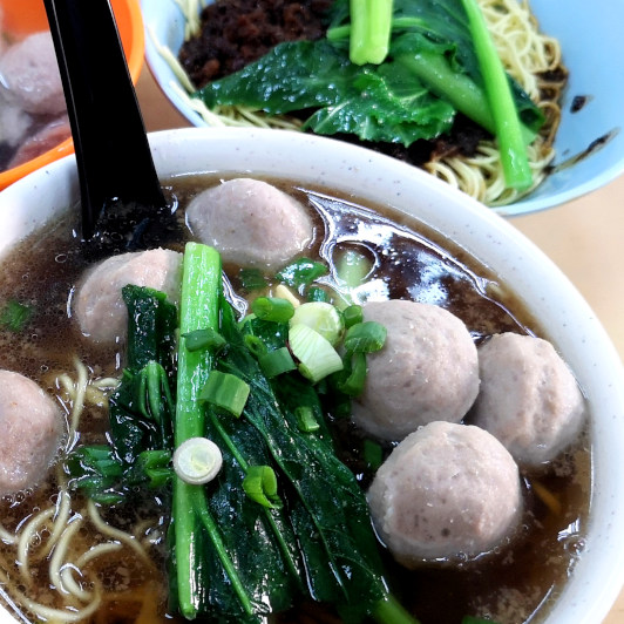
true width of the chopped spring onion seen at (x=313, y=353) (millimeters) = 10
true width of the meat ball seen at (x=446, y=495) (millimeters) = 36
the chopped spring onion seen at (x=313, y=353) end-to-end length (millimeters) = 15
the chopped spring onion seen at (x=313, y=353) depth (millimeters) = 266
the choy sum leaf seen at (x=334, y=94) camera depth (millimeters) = 394
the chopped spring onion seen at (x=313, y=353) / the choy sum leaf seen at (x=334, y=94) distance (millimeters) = 157
